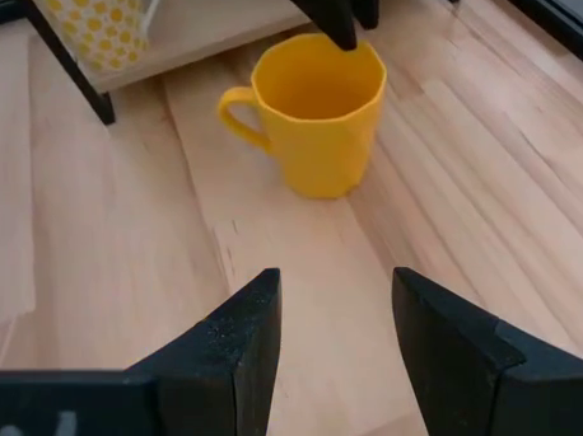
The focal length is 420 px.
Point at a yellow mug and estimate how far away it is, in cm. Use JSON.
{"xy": [315, 90], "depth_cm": 31.7}
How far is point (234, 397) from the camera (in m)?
0.060
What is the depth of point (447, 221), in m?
0.319
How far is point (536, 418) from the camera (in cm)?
5.1
